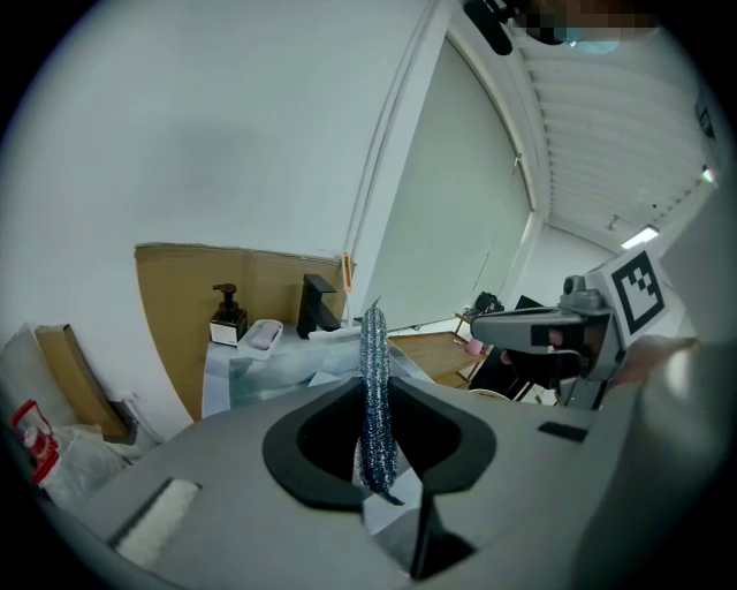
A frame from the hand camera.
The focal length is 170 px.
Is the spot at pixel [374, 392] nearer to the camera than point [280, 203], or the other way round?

spot at pixel [374, 392]

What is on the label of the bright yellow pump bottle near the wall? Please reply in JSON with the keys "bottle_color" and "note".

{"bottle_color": "black or very dark", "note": "The pump bottle isn't yellow; it is dark with a whitish label whose text is too small to read."}

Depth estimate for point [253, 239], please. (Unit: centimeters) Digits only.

37.8

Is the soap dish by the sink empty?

No, a pinkish bar is in it.

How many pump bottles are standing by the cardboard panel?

Just one.

